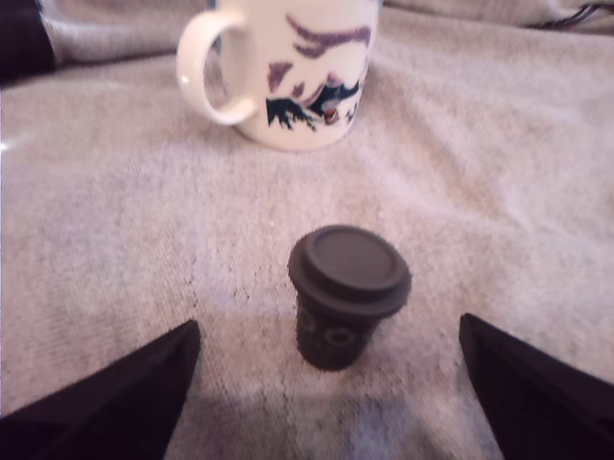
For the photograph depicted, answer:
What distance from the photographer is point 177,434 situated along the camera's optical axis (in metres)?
0.121

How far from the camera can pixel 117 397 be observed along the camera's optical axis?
0.090 meters

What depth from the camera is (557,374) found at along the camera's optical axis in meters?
0.091

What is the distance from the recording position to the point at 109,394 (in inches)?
3.48

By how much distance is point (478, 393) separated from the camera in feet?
0.391

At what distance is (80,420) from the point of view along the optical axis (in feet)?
0.260

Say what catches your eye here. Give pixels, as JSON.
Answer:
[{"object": "grey coffee capsule", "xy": [346, 295]}, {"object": "blue coffee cup", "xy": [297, 77]}]

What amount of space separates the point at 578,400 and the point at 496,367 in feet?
0.089

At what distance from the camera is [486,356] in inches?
4.42

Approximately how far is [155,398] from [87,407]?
0.073ft

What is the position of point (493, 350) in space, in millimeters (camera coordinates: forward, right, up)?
(108, 46, -30)

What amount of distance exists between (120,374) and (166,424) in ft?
0.071

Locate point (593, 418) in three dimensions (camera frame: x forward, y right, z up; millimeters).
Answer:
(76, 50, -34)

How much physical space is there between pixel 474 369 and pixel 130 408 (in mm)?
88

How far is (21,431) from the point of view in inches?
2.60
